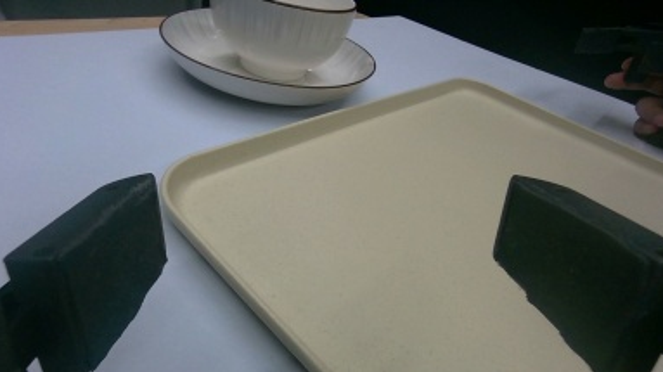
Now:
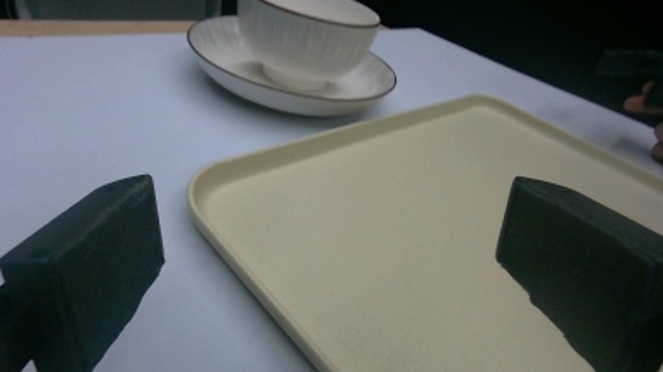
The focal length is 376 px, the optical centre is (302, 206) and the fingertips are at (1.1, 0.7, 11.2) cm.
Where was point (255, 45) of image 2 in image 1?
[230, 37]
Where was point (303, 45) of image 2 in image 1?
[278, 34]
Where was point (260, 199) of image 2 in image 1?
[239, 192]
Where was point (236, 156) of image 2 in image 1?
[212, 148]
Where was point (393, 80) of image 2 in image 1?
[373, 65]
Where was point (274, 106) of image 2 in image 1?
[252, 97]
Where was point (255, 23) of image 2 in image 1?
[228, 13]
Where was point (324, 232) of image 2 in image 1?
[307, 223]
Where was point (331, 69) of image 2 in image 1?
[309, 57]
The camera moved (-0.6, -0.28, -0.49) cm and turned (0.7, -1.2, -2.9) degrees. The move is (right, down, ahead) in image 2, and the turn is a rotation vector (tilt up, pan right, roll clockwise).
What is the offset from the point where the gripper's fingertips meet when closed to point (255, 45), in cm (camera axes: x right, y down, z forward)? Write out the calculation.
In image 1: (230, 37)
Lens distortion: small
With the camera's turn undone = (230, 37) rotated by (-0.7, 1.2, 2.9) degrees = (247, 40)
Shift in x = 247 - 255 = -8 px, too small to triangulate
Estimated depth ~ 28.5 cm
Right of the camera = (x - centre x) * depth / focal length = (255 - 302) * 28.5 / 376 = -3.6 cm
Down from the camera = (y - centre y) * depth / focal length = (45 - 206) * 28.5 / 376 = -12.2 cm
From the fingertips = (right, down, depth) - fingertips = (-3.6, -12.2, 28.5) - (1.1, 0.7, 11.2) = (-4.7, -12.9, 17.3) cm
Would the fingertips close on that exact spot? no
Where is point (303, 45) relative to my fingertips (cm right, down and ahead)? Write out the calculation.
In image 1: (278, 34)
Lens distortion: small
With the camera's turn undone = (278, 34) rotated by (-0.7, 1.2, 2.9) degrees = (295, 39)
Shift in x = 295 - 303 = -8 px, too small to triangulate
Estimated depth ~ 26.6 cm
Right of the camera = (x - centre x) * depth / focal length = (303 - 302) * 26.6 / 376 = 0.1 cm
Down from the camera = (y - centre y) * depth / focal length = (45 - 206) * 26.6 / 376 = -11.4 cm
From the fingertips = (right, down, depth) - fingertips = (0.1, -11.4, 26.6) - (1.1, 0.7, 11.2) = (-1.0, -12.1, 15.4) cm
Would the fingertips close on that exact spot? no
